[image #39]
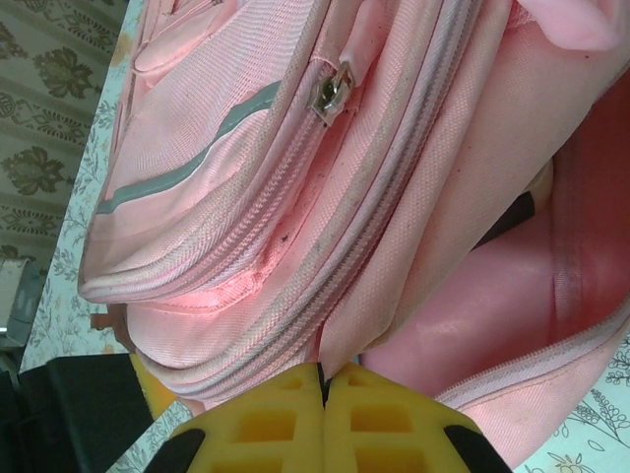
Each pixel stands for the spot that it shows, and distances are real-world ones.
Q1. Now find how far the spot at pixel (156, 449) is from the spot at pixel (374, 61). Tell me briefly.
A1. 376 mm or so.

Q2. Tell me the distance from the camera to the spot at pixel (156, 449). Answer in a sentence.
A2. The depth is 340 mm.

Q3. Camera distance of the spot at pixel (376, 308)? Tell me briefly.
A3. Approximately 88 mm.

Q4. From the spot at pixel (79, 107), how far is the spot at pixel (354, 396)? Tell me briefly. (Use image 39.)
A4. About 630 mm apart.

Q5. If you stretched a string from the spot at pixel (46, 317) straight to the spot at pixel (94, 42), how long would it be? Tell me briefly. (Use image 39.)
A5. Approximately 386 mm.

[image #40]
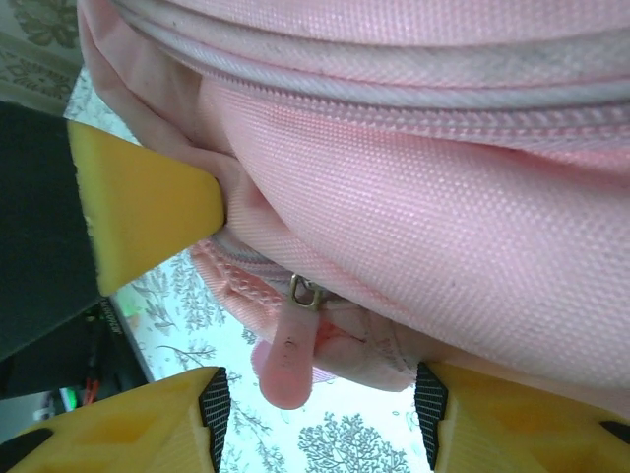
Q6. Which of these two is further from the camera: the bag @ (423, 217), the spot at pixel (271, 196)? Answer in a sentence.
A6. I'd go with the spot at pixel (271, 196).

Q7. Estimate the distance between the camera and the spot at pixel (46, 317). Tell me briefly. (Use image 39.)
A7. 481 mm, roughly.

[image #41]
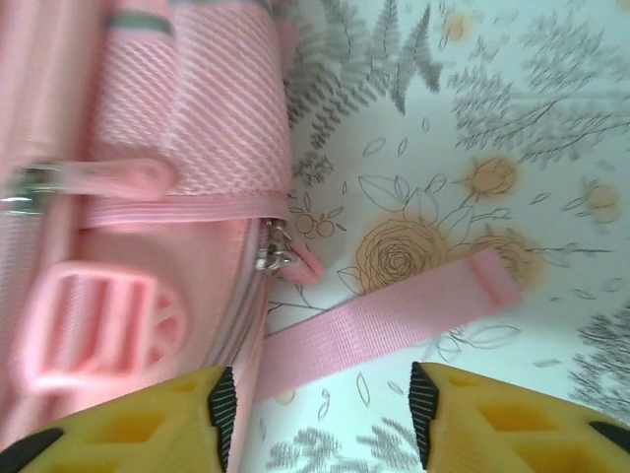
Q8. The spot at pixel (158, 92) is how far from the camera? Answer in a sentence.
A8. I'd estimate 132 mm.

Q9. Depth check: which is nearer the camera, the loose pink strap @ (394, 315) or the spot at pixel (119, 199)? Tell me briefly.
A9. Going with the spot at pixel (119, 199).

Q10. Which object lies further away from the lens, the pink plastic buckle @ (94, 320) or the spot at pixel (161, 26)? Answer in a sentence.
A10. It would be the spot at pixel (161, 26).

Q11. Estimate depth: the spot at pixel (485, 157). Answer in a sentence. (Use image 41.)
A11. It's 176 mm away.

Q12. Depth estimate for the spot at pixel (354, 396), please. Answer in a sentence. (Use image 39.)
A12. The spot at pixel (354, 396) sits about 73 mm away.

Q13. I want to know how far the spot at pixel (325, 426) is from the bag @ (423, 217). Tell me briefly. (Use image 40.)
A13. Straight line: 153 mm.

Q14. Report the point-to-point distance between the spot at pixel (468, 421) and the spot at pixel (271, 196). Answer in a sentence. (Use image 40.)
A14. That's roughly 55 mm.

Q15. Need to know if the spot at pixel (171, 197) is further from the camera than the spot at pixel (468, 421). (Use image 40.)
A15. yes

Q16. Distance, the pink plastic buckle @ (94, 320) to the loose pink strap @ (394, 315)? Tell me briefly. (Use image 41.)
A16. Best guess: 115 mm.

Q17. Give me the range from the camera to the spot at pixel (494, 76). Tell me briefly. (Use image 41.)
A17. 183 mm, roughly.

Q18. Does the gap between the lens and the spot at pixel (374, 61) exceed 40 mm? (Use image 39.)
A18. yes

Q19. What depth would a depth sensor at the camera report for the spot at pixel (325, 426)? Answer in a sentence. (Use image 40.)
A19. The spot at pixel (325, 426) sits about 181 mm away.

